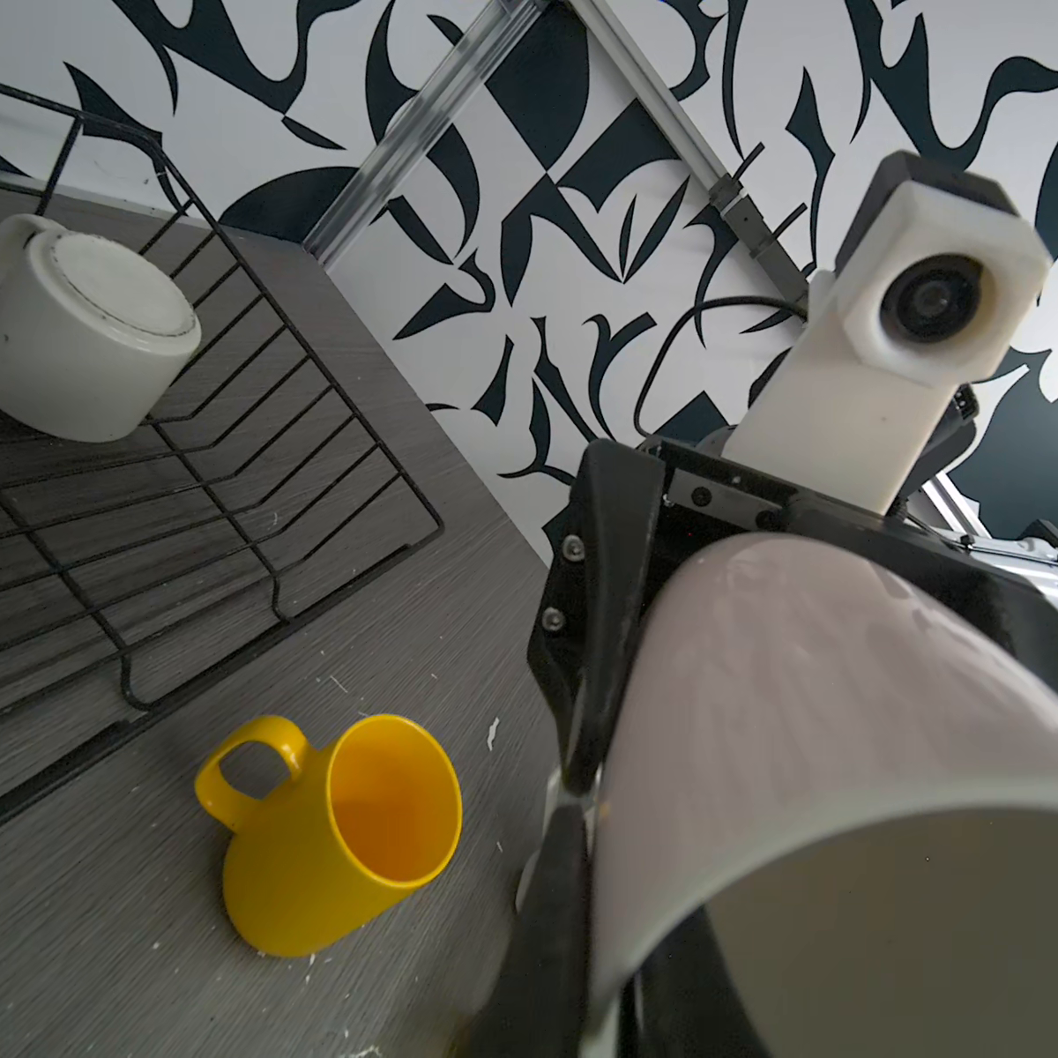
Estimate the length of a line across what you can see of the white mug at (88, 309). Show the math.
Physical size: about 10.7 cm
Edge pixels: (47, 433), (111, 241)
Apparent size = sqrt((111 - 47)^2 + (433 - 241)^2) = 202 px
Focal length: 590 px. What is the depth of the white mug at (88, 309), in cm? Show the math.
Depth = focal length * physical size / apparent size = 590 * 10.7 / 202 = 31.3 cm
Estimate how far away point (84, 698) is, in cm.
30.0
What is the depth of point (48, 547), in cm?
31.2
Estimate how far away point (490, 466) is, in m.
0.851
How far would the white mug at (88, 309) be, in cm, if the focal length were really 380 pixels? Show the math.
Depth = focal length * physical size / apparent size = 380 * 10.7 / 202 = 20.1 cm
